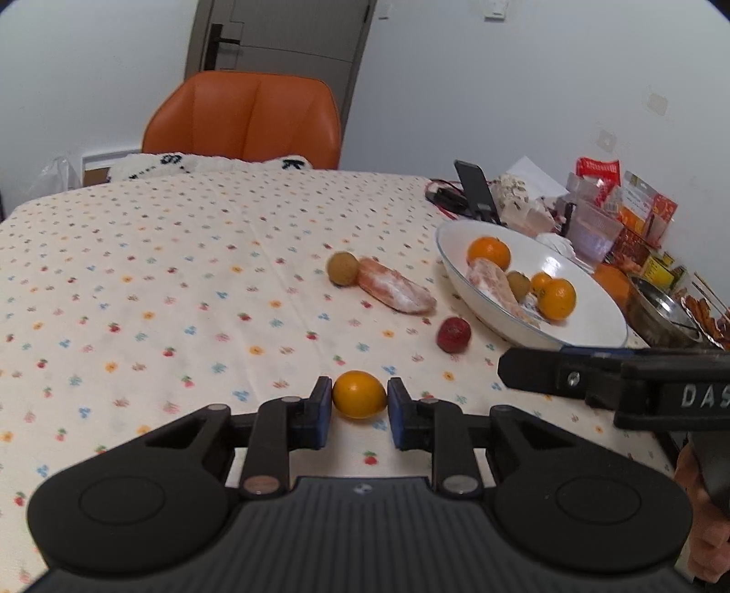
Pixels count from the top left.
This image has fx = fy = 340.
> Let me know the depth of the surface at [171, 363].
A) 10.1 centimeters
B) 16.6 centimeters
B
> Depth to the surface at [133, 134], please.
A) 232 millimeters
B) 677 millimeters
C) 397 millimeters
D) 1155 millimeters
D
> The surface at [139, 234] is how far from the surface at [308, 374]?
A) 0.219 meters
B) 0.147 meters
A
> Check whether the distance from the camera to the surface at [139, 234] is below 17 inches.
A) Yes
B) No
A
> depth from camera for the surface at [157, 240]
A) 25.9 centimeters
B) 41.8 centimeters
A
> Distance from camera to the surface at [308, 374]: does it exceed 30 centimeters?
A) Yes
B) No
B
